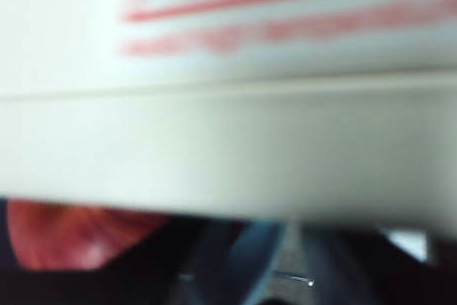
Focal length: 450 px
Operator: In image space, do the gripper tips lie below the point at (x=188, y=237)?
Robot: no
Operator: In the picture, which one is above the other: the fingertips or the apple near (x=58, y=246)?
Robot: the fingertips
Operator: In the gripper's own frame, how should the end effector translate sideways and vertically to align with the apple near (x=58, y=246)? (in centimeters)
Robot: 7.1 cm to the left / 2.9 cm down
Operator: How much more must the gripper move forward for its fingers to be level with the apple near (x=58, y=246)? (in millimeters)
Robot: 9 mm
